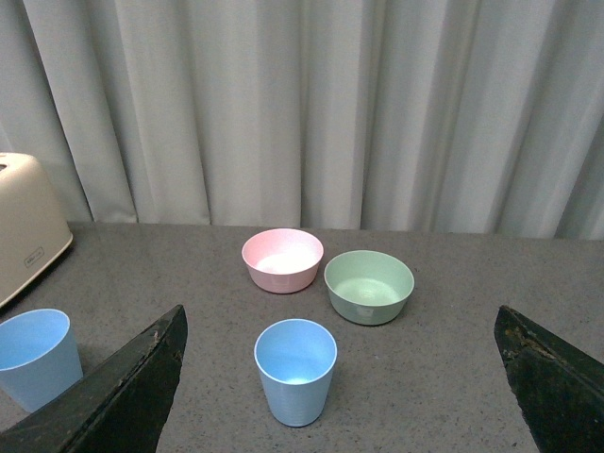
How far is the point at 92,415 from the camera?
63mm

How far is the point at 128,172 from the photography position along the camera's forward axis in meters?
0.678

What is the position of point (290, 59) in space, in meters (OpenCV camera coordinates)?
(-0.018, -0.256, 0.559)

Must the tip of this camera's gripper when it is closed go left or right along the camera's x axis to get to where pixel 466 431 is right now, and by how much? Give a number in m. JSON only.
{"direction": "right", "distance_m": 0.152}

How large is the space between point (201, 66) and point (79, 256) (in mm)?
368

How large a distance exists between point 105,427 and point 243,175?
61.7 cm

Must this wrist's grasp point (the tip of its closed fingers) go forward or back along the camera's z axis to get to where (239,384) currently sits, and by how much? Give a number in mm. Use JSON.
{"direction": "forward", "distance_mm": 307}

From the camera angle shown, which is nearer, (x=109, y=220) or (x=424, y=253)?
(x=424, y=253)

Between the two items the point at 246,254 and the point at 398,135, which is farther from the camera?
the point at 398,135

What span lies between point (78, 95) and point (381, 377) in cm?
58.9

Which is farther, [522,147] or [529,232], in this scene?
[529,232]

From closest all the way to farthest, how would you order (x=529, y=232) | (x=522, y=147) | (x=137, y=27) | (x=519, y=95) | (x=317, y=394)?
(x=317, y=394) → (x=137, y=27) → (x=519, y=95) → (x=522, y=147) → (x=529, y=232)

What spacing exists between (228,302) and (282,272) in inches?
3.88

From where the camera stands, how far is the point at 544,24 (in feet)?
1.713

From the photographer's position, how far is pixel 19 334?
1.241 feet

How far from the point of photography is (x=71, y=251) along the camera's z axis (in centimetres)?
63.3

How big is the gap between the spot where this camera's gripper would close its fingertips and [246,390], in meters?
0.343

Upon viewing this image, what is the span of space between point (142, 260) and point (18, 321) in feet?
0.784

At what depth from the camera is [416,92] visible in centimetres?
58.9

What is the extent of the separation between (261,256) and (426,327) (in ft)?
0.863

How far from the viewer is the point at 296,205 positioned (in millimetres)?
695

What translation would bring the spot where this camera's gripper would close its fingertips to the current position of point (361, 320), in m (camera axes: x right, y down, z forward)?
(0.067, 0.091, 0.375)

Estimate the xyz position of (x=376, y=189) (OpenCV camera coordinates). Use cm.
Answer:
(13.6, -7.7, 69.6)

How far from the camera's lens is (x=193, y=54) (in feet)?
1.891

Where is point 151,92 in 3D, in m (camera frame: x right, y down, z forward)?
(-0.231, -0.213, 0.572)

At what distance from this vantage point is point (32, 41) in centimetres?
56.4

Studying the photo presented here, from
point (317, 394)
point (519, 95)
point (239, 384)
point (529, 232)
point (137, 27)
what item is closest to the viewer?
point (317, 394)
